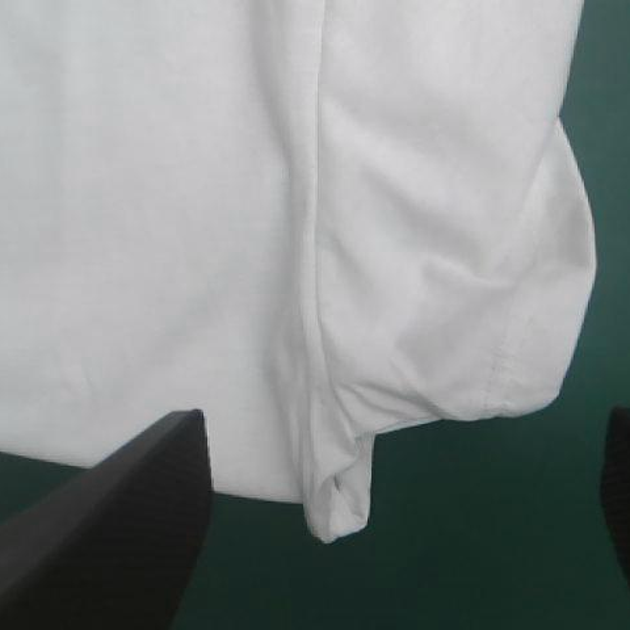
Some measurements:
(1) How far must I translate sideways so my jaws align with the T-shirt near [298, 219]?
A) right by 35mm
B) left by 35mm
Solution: B) left by 35mm
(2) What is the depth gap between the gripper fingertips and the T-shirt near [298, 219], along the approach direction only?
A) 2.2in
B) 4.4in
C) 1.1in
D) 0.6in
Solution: B) 4.4in
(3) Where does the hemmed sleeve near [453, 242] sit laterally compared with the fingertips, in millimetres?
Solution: Right by 19mm.
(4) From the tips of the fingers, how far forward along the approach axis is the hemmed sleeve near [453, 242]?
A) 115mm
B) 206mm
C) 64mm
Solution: A) 115mm
